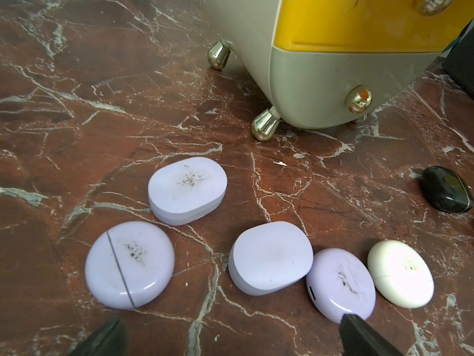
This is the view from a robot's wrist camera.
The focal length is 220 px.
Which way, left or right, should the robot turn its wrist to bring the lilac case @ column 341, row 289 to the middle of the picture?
Right.
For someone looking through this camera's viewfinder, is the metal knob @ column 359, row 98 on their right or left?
Right.
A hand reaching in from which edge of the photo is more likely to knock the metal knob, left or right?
Right.
